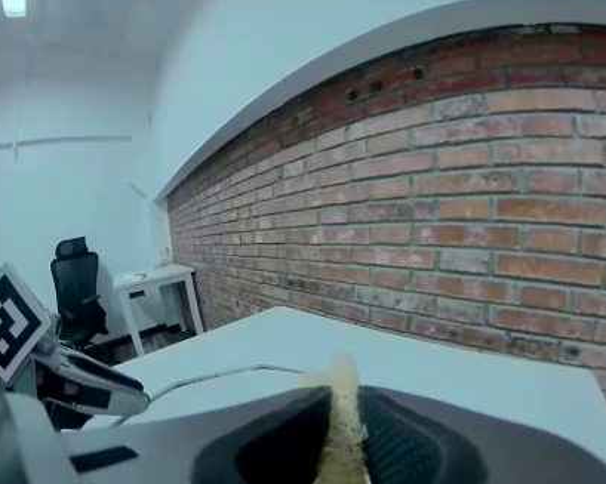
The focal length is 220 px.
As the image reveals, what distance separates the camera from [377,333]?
0.45 meters

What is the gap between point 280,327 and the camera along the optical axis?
1.776 feet

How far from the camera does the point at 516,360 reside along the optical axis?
0.25 metres

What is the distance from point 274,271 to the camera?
0.92 metres

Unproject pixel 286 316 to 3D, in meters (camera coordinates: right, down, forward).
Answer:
(-0.051, 0.210, 0.624)

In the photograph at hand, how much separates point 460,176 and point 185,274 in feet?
5.97

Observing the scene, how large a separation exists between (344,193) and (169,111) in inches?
68.25

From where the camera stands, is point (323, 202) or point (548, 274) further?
point (323, 202)

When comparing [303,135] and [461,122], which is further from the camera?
[303,135]

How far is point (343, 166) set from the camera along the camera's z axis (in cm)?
63.4

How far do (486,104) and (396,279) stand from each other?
460 millimetres

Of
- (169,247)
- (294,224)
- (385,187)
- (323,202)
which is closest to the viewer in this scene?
(385,187)

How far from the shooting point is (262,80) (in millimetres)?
664

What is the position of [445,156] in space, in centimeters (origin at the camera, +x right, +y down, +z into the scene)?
(30.3, -20.1, 42.6)

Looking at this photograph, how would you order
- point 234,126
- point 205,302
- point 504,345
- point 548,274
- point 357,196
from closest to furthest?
point 548,274, point 504,345, point 357,196, point 234,126, point 205,302

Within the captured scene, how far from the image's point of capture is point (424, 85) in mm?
441

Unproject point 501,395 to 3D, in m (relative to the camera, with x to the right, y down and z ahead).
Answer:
(0.272, 0.212, 0.191)

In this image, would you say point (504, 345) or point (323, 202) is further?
point (323, 202)

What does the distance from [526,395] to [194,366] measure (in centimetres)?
56.8

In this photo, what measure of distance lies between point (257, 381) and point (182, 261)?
1923mm

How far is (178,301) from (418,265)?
252.7 centimetres

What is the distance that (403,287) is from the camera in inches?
20.32

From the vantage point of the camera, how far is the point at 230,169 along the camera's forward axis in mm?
1134
